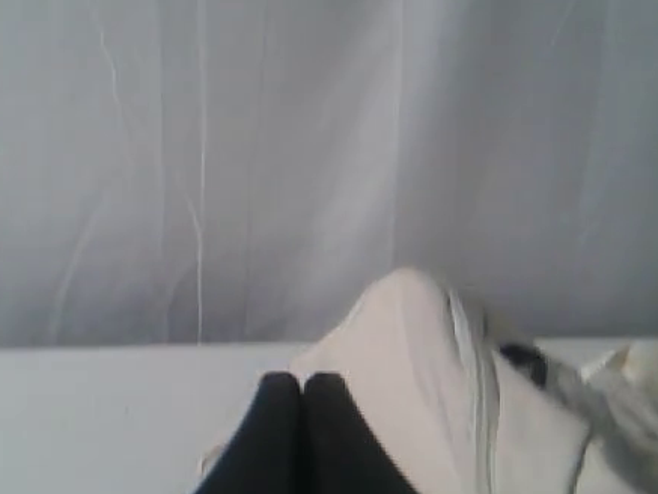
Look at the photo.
From the lens, the point at x=613, y=491 is about 10.8 inches away.
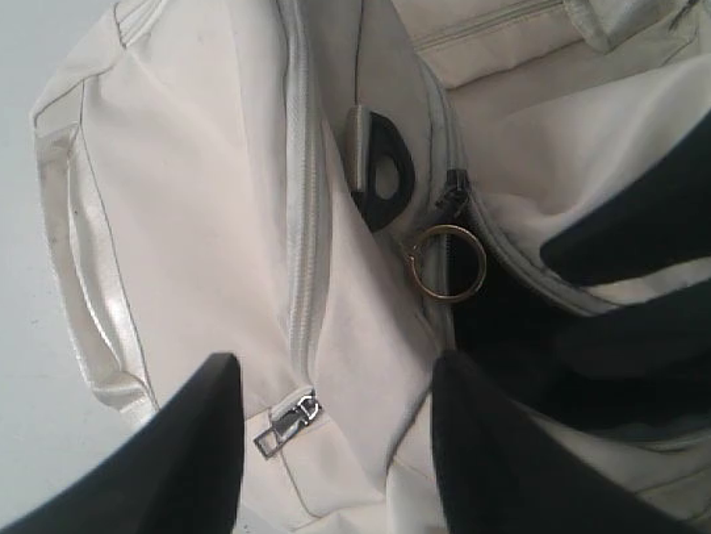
From the lens, the point at x=481, y=307 is about 9.3 inches away.
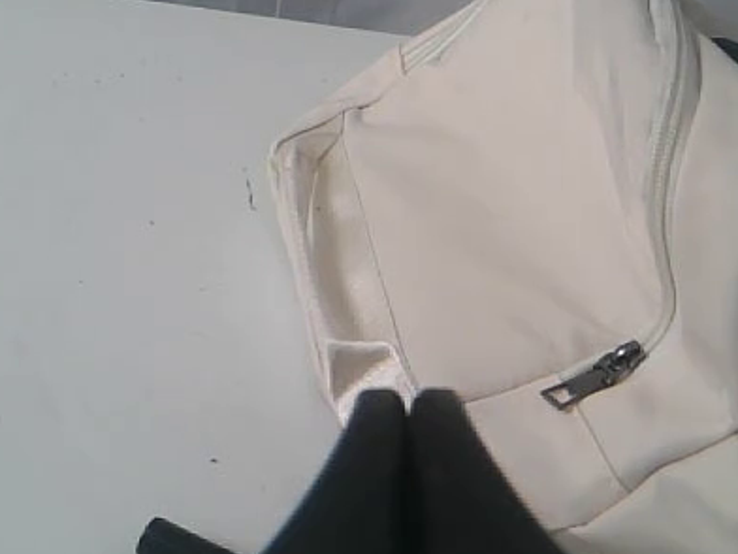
From the lens, the point at x=462, y=215 is about 14.3 inches away.
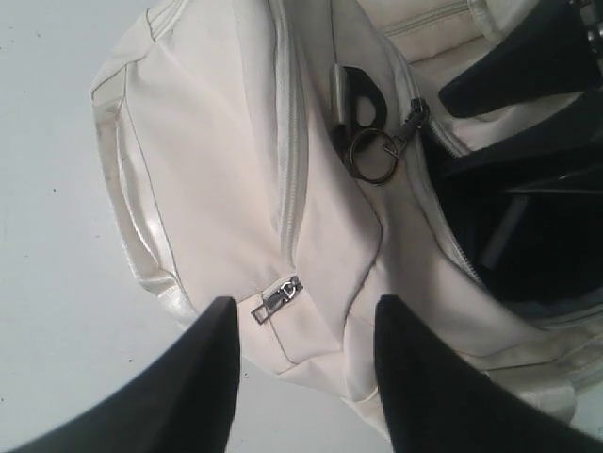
From the lens, the point at x=376, y=259 is about 7.7 inches away.
